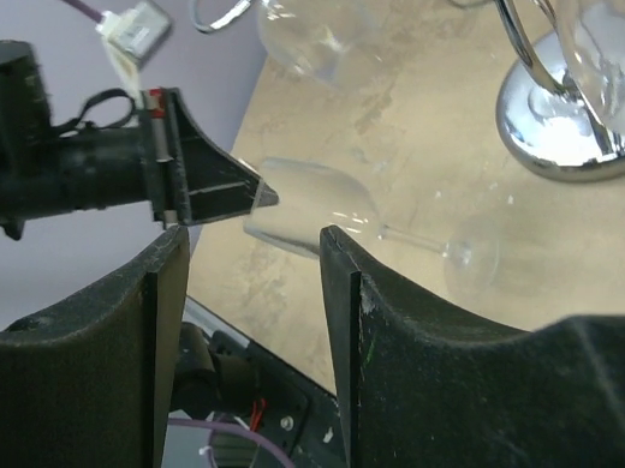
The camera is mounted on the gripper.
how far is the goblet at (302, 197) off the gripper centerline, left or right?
Right: 3.4 cm.
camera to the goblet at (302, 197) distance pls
35.0 cm.
